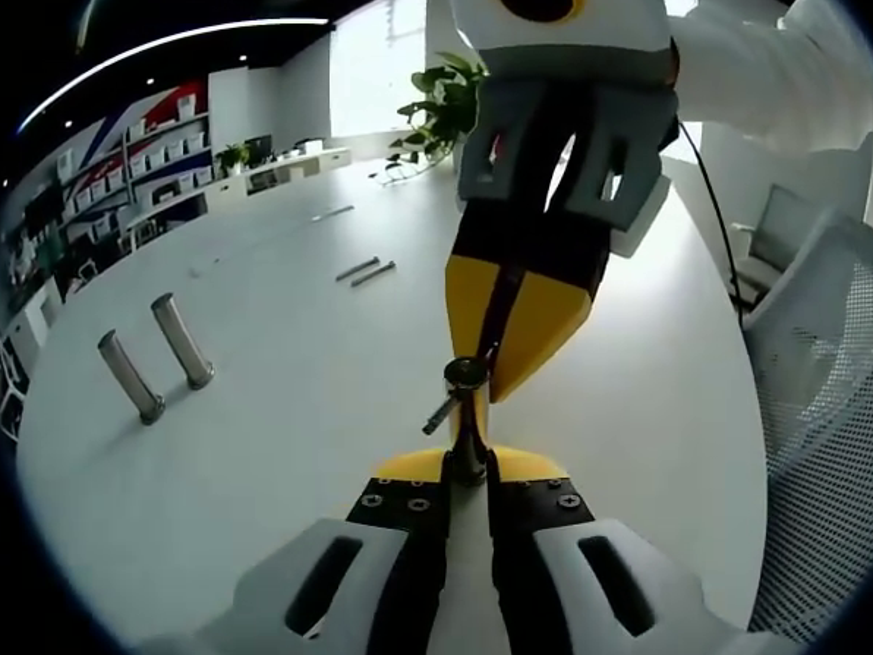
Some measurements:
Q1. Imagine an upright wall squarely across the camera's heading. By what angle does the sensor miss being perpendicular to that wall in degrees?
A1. 53

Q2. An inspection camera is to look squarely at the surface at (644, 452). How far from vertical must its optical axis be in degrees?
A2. 0

